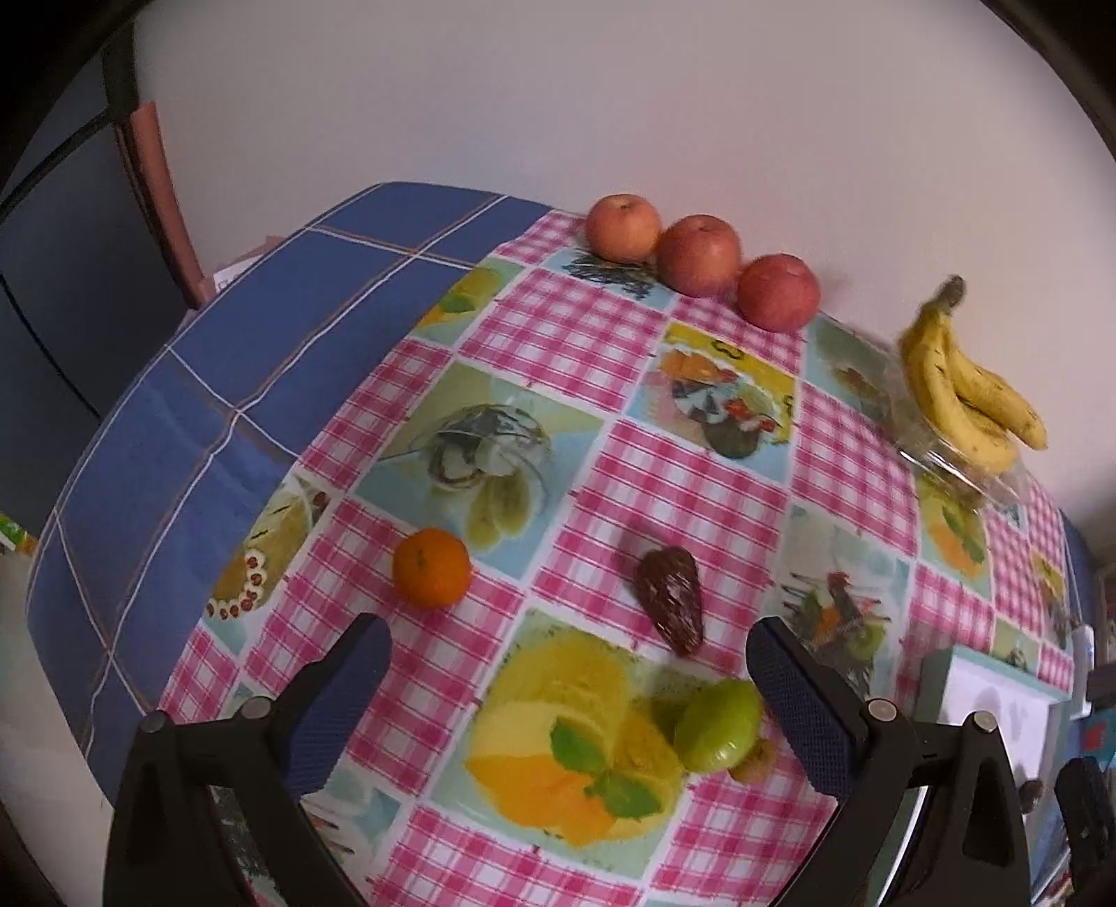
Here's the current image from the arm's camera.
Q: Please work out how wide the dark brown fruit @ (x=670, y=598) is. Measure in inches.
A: 1.2 in
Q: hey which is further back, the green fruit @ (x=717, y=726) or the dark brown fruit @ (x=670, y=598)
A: the dark brown fruit
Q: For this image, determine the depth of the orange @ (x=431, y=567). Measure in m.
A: 0.186 m
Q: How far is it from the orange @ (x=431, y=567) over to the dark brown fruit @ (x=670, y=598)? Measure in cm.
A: 11.2 cm
